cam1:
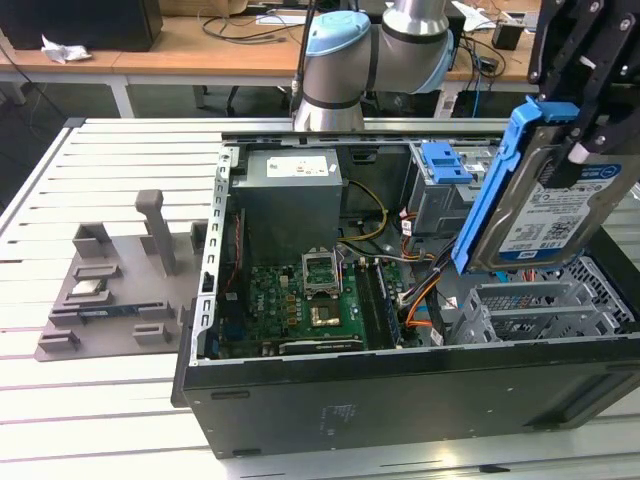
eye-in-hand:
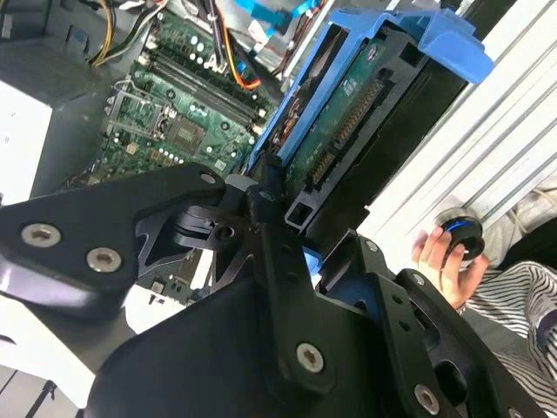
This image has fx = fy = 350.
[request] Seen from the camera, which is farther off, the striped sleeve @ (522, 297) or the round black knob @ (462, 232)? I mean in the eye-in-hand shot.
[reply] the striped sleeve
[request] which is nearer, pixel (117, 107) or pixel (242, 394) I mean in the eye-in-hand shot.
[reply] pixel (242, 394)
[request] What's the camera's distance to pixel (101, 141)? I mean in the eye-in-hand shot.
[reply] 45.4cm
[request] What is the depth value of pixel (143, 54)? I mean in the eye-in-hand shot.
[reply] 39.0cm
